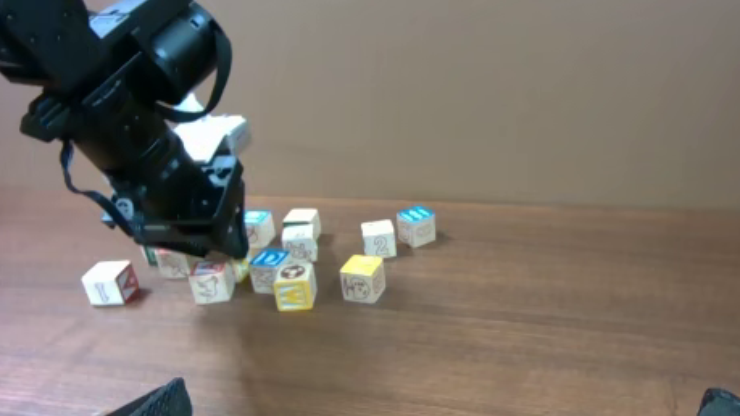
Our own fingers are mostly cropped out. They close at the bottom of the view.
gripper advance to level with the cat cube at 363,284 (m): 0.313
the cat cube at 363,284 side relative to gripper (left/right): left
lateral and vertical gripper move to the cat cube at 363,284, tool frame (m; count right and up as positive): (-0.070, -0.164)
